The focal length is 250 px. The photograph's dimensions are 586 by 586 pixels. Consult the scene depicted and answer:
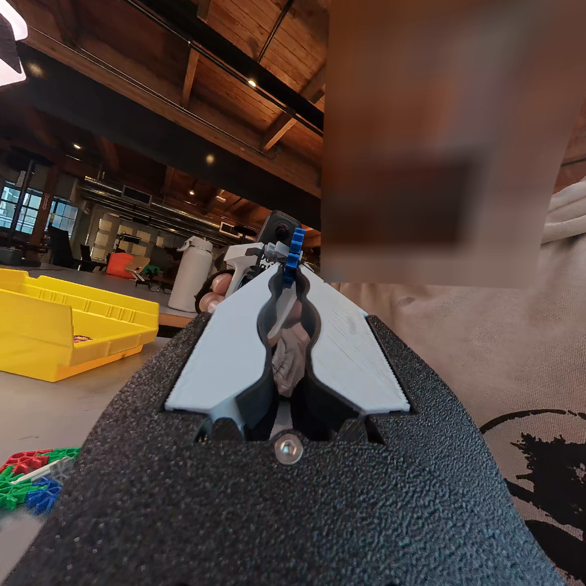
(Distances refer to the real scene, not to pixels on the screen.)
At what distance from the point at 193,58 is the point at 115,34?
113.2 cm

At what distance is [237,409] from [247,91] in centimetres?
418.9

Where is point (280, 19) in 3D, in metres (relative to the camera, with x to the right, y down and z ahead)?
(-0.116, -2.574, 2.310)

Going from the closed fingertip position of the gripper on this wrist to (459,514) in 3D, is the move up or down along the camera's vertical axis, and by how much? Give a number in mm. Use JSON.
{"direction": "down", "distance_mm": 53}

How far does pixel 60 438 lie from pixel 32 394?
0.330ft

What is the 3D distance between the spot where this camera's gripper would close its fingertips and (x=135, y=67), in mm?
4648

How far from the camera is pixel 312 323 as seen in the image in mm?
102

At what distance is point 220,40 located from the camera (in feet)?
7.457

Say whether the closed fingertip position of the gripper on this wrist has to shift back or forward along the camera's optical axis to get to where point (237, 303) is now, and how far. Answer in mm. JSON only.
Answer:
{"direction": "back", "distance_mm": 51}

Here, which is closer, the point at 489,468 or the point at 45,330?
the point at 489,468

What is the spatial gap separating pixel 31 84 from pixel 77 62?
56.5cm

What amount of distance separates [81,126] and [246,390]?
4.514m

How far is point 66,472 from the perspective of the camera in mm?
175

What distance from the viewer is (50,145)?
15.688ft

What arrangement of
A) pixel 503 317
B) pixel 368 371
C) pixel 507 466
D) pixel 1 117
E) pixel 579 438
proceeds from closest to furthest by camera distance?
pixel 368 371 < pixel 579 438 < pixel 507 466 < pixel 503 317 < pixel 1 117

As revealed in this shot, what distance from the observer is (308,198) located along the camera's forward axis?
4.603 m

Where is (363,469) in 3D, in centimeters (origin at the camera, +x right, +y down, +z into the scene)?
(1.4, 3.5, 4.9)

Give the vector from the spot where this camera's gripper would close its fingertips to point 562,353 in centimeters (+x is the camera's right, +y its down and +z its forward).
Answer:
(21.1, 6.2, 4.0)

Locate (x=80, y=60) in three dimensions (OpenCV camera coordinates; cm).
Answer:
(-249.6, -273.3, 288.7)

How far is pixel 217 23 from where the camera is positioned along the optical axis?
2528 mm

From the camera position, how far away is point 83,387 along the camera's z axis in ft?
1.040

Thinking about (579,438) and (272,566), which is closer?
(272,566)

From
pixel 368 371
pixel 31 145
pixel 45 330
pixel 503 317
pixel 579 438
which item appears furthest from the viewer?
pixel 31 145

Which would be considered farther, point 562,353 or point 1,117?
point 1,117

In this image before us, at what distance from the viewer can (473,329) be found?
24.7cm

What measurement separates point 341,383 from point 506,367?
229 millimetres

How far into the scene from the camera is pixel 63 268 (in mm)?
1340
